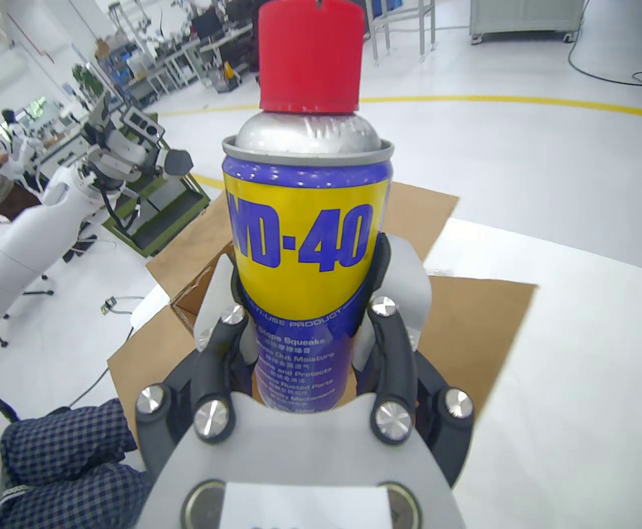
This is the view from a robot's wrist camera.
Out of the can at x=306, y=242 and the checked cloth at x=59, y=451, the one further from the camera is the checked cloth.
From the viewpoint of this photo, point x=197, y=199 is 183.5 centimetres away.
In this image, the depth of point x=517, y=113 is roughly 158.2 centimetres.
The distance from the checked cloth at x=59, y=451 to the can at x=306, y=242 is 96.7 centimetres.
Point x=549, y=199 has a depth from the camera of 113.1 centimetres.
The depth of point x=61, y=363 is 144.6 centimetres.
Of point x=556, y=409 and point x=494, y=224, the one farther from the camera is point x=494, y=224.
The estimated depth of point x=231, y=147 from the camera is 7.3 centimetres.
